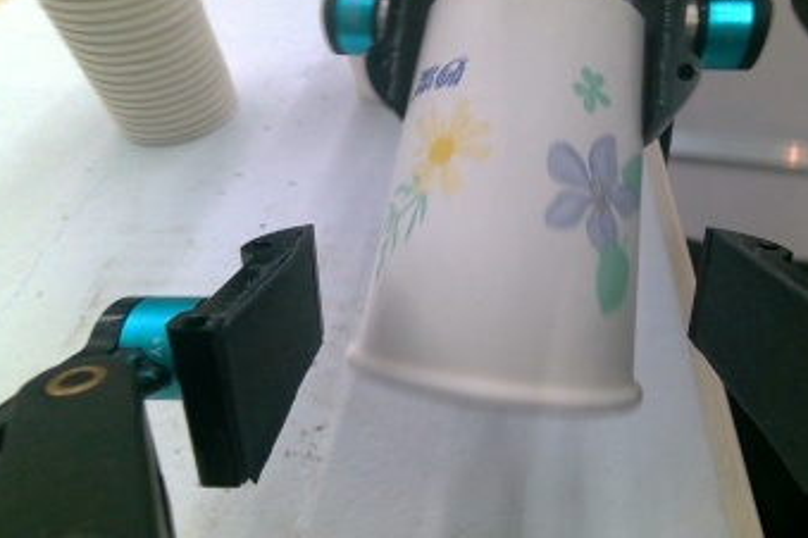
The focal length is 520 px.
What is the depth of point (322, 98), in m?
0.332
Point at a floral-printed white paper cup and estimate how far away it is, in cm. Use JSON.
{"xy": [499, 324], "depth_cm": 9.3}
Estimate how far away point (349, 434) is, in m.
0.192
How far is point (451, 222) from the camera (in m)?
0.100
